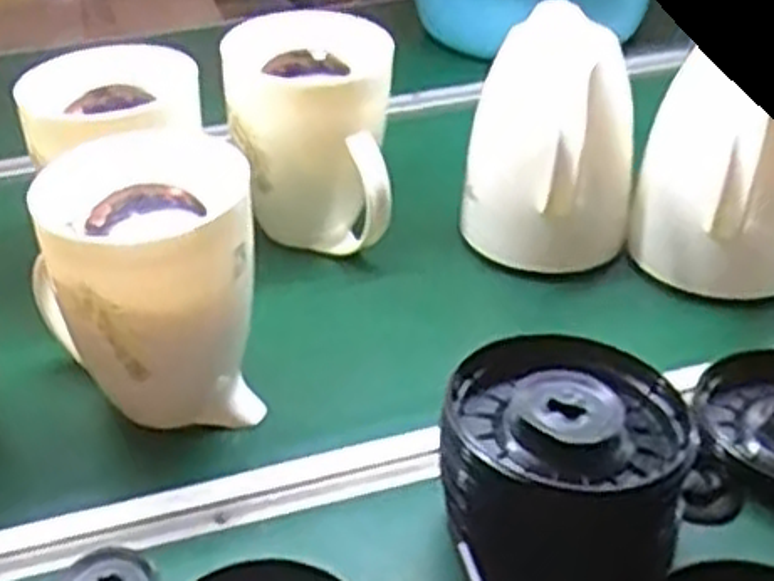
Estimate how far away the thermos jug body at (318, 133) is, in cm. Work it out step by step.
Endpoints: (309, 10), (309, 251)
Actual span: about 21.6 cm
Apparent span = 251 - 10 = 241 px
Focal length: about 1010 px
Depth = focal length * actual span / apparent span = 1010 * 21.6 / 241 = 90.5 cm
